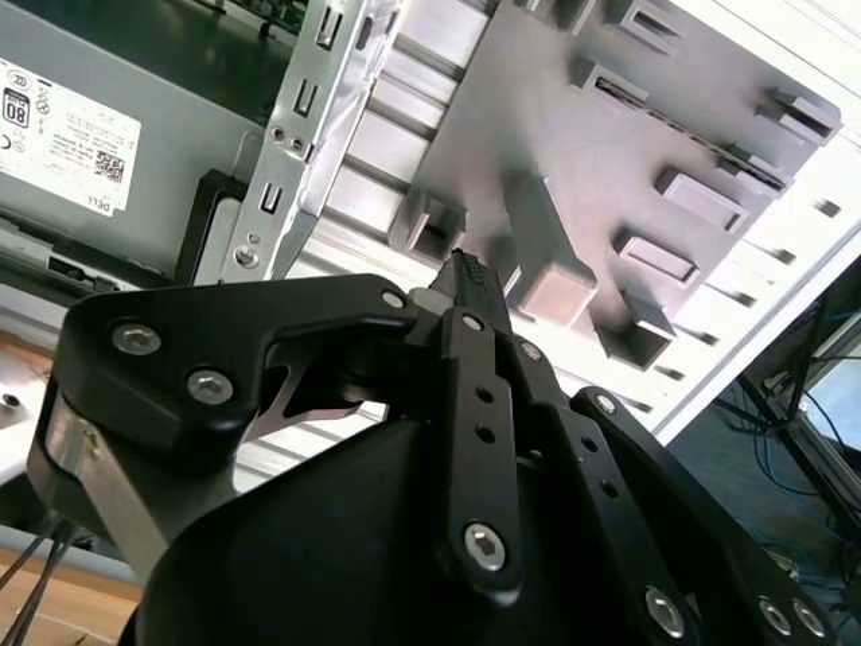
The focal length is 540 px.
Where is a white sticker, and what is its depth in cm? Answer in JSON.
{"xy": [67, 144], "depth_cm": 19.5}
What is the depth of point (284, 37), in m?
0.30
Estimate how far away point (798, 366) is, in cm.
114.7
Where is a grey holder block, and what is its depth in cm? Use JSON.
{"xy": [686, 191], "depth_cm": 33.6}
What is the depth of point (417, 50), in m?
0.32
